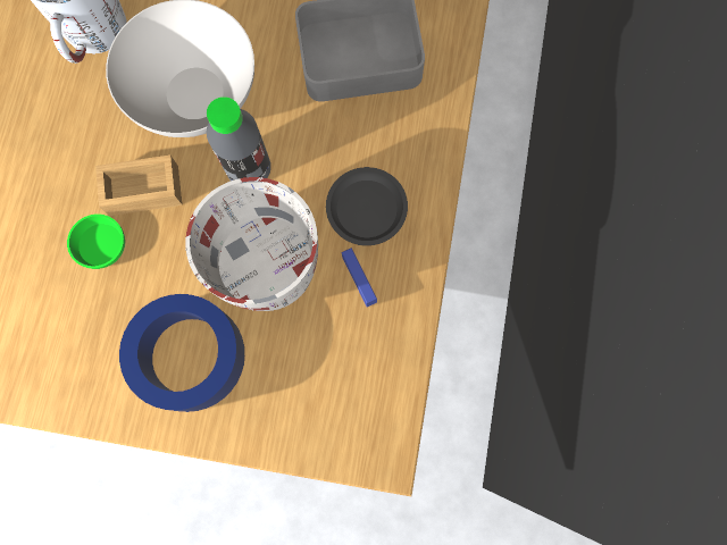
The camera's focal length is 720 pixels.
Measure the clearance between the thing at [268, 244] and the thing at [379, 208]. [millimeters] 24
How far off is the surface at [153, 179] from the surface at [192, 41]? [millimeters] 159
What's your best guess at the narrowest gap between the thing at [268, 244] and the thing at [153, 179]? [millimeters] 54
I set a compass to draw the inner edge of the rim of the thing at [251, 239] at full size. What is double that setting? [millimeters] 113
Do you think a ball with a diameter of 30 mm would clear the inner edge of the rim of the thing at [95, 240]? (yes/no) yes
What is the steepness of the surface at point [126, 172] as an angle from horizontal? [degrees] 84
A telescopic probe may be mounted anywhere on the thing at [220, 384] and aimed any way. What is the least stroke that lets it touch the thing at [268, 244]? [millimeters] 9
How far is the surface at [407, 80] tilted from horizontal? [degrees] 90
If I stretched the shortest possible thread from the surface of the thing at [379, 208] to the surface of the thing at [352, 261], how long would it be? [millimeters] 7
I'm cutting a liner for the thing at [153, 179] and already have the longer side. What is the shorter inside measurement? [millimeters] 31
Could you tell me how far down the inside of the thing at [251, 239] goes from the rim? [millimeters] 88
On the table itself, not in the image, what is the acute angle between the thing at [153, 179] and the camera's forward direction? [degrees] 84
